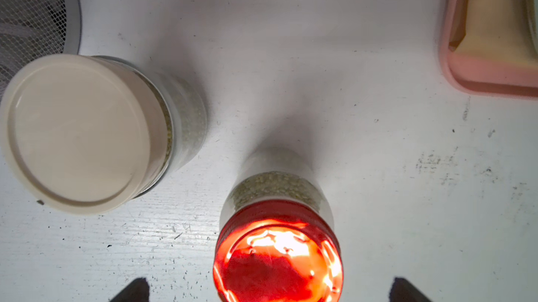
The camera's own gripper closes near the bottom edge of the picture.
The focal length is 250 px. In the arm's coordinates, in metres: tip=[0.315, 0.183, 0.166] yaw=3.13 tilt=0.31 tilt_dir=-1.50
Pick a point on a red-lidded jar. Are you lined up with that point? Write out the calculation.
Red-lidded jar: pixel (279, 268)
Going straight down, the gripper lands at: (270, 261)
Offset right in the image ≈ 0.004 m
Offset up in the image ≈ -0.003 m
Image right, in the arm's axes = (cos(yaw), sin(yaw)) = (cos(3.13), sin(3.13)) = (-1.000, 0.012)
Image up, in the arm's axes = (-sin(yaw), cos(yaw)) = (-0.012, -1.000)
Move = offset right × image right + offset up × image up = 0.004 × (-1.000, 0.012) + (-0.003) × (-0.012, -1.000) = (-0.004, 0.003) m
New position = tip + move = (0.315, 0.183) + (-0.004, 0.003) = (0.311, 0.186) m
Distance to move = √((-0.004)² + 0.003²) = 0.005 m
Lined up (within 0.02 m)? 0.005 < 0.02, so yes
